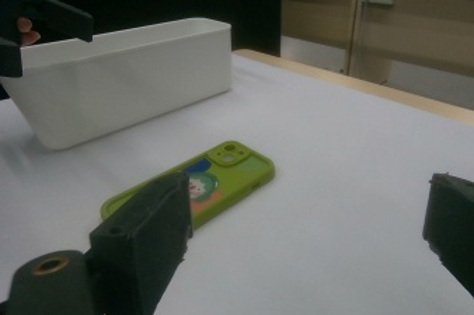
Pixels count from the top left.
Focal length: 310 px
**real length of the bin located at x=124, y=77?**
0.263 meters.

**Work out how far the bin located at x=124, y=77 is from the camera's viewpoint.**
0.365 meters.

